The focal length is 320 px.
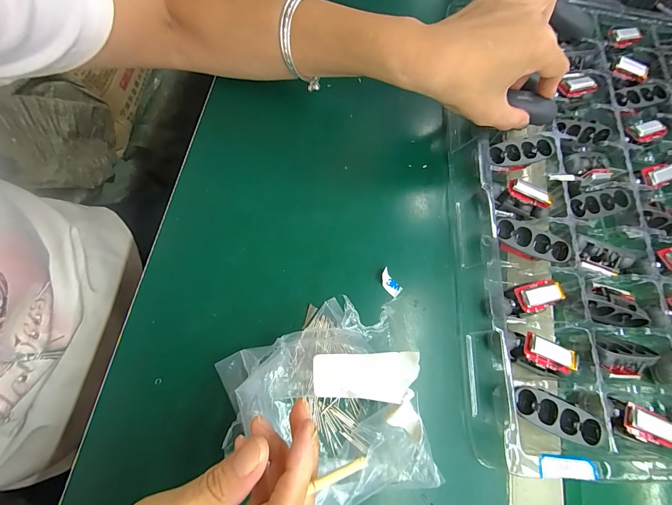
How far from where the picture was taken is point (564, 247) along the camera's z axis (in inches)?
10.40

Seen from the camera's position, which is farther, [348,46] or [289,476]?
[348,46]

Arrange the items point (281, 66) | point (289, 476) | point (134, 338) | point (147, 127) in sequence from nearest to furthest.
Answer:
point (289, 476) → point (134, 338) → point (281, 66) → point (147, 127)

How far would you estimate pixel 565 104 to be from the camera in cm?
32.2

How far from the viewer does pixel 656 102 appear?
32.8 cm

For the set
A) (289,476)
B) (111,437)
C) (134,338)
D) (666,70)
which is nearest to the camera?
(289,476)

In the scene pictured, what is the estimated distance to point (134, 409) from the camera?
0.22 metres

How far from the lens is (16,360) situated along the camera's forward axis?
239 mm

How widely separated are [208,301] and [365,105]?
0.24 meters

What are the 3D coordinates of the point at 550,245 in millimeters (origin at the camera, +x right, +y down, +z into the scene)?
(177, -6, 265)

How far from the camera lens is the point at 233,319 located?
251mm

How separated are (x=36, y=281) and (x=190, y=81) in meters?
0.94

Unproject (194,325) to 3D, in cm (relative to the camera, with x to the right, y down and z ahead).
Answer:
(-11.0, 5.7, 24.9)

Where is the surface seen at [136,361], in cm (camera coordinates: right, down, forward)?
(-14.7, 8.1, 23.7)

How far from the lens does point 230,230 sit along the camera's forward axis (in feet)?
0.89

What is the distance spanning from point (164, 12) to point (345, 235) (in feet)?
0.73

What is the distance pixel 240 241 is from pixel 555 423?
0.27 metres

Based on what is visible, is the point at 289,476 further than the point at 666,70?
No

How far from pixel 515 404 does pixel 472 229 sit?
147mm

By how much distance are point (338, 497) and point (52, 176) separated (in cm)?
66.2

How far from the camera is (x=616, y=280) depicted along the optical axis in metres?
0.27

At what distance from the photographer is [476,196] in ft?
0.97

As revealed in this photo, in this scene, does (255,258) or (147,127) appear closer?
(255,258)
